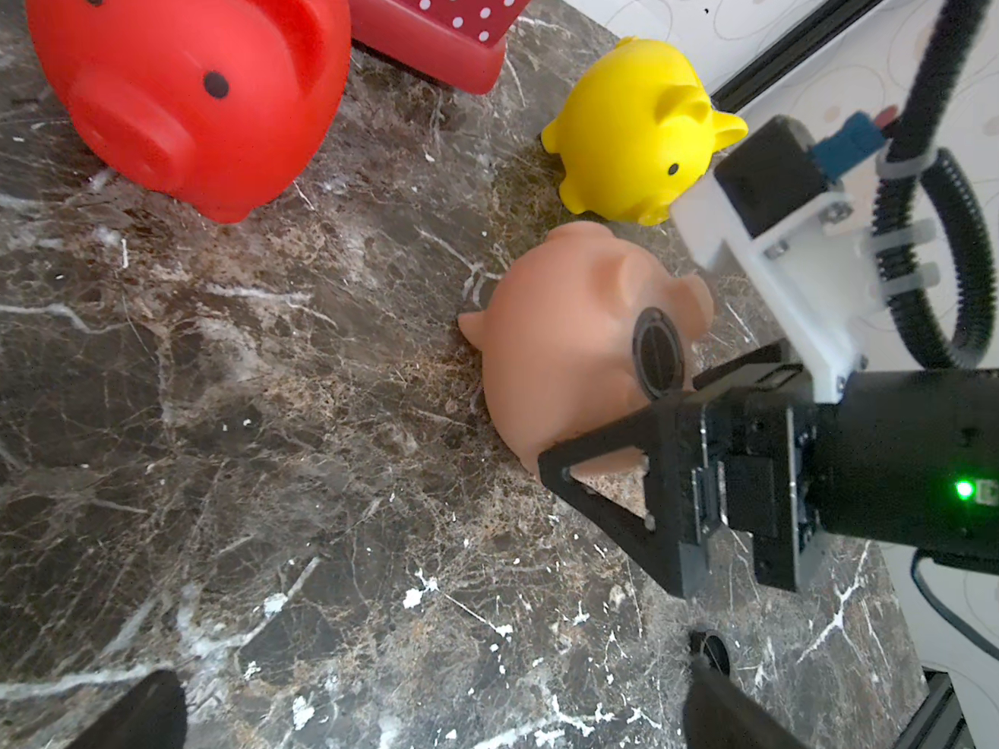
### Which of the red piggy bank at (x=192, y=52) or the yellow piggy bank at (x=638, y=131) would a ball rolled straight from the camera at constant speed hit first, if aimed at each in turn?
the red piggy bank

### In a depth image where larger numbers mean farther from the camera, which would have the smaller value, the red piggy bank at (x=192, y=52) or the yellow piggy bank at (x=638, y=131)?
the red piggy bank

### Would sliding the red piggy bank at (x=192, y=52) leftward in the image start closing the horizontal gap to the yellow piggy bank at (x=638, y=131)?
no

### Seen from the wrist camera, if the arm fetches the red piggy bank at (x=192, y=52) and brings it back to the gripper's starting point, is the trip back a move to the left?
no

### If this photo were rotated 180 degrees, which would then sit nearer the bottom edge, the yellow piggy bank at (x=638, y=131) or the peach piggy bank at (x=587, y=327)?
the yellow piggy bank

